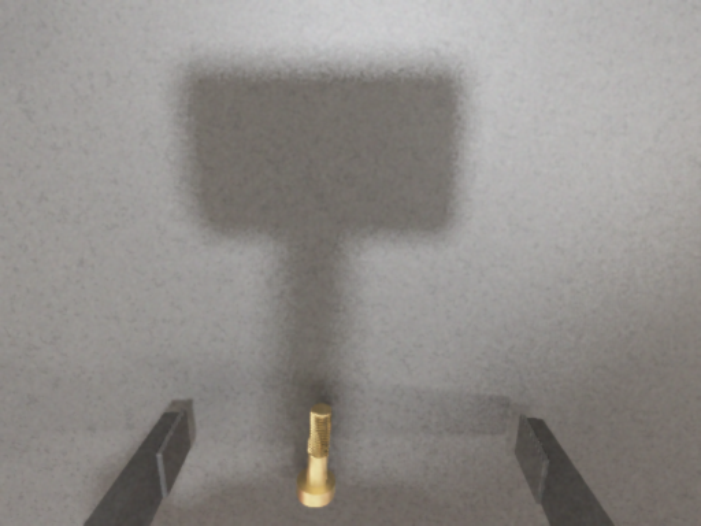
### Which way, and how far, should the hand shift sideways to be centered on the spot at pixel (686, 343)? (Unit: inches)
right by 3 inches

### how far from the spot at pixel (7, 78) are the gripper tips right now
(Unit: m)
0.10 meters

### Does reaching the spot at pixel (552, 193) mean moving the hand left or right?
right

